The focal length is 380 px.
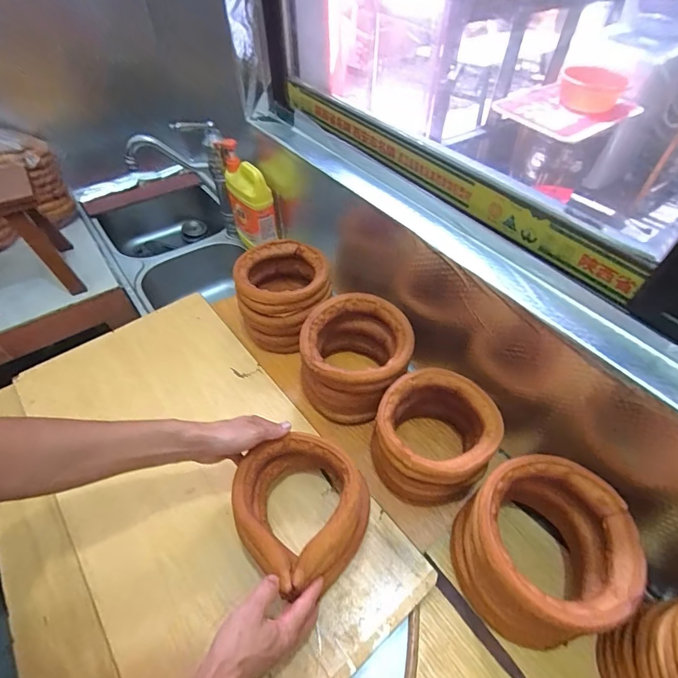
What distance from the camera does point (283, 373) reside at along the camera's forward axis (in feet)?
2.828

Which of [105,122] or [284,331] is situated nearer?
[284,331]

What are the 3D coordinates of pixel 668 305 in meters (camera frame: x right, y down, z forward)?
(0.391, -0.039, 0.438)

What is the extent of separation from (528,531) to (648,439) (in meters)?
0.239

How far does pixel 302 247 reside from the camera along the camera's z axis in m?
0.851

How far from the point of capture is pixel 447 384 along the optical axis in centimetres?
64.4

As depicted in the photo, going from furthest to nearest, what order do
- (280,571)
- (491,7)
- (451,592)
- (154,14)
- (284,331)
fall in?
(491,7), (154,14), (284,331), (451,592), (280,571)

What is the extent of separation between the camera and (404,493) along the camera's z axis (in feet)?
2.084

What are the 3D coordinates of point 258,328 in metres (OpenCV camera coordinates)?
(-0.168, -0.019, 0.813)

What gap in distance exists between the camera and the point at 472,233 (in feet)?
2.009

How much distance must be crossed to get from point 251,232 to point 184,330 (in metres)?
0.338

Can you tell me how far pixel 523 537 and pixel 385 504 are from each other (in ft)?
0.752

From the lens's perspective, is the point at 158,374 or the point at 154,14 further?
the point at 154,14

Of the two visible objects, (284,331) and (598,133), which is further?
(598,133)

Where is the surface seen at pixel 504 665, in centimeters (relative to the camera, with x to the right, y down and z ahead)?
(22.6, 44.5, 49.0)

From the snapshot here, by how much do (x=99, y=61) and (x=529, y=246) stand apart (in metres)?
1.352

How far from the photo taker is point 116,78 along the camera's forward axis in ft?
4.050

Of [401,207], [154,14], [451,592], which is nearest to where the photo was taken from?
[451,592]

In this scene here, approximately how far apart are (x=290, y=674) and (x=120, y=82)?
1.556m

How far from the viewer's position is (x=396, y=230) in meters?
0.675

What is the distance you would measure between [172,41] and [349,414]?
47.13 inches

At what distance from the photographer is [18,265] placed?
1.090 meters

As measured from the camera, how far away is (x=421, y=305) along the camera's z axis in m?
0.729
